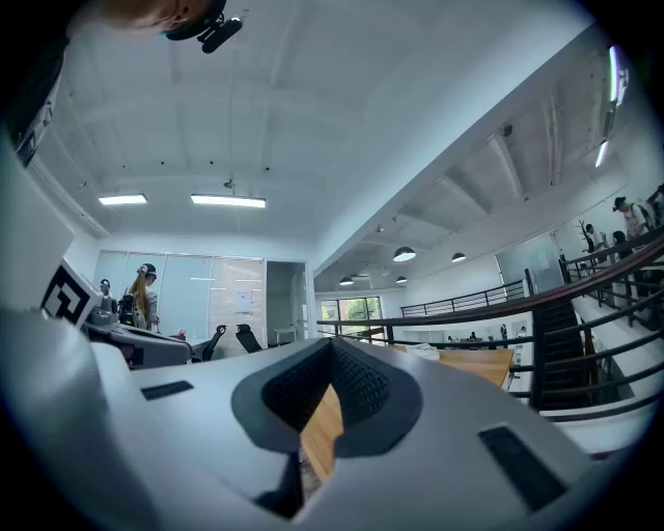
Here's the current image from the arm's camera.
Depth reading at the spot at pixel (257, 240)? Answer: Around 3.38 meters.
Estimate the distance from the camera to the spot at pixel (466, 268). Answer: Its depth is about 5.31 meters.
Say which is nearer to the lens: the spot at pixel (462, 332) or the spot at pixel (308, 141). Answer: That would be the spot at pixel (308, 141).
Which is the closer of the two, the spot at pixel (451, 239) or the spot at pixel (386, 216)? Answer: That's the spot at pixel (386, 216).
